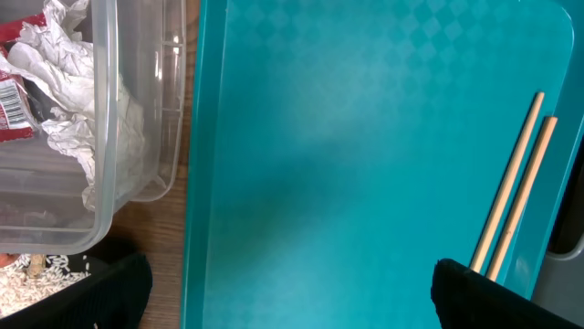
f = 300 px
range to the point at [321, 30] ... 21.9 centimeters.
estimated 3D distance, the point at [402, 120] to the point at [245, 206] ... 14.4 centimeters.
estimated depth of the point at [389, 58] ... 22.6 centimeters.
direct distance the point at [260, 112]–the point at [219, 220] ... 9.4 centimeters.
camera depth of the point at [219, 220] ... 24.3 centimeters.
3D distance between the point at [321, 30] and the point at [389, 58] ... 5.6 centimeters.
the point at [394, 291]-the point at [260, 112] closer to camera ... The point at [260, 112].
